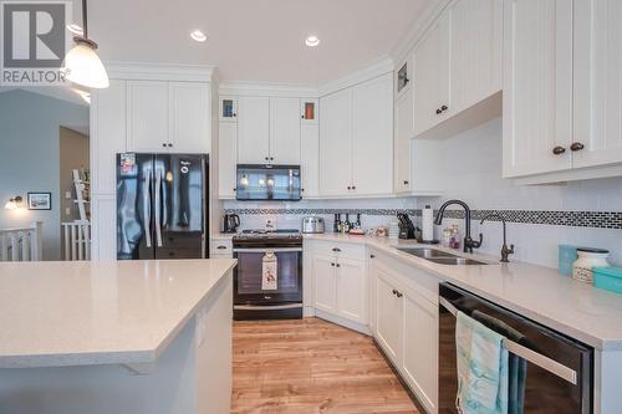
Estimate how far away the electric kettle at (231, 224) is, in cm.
348.0
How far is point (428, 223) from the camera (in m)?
2.531
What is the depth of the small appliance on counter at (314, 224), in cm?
343.4
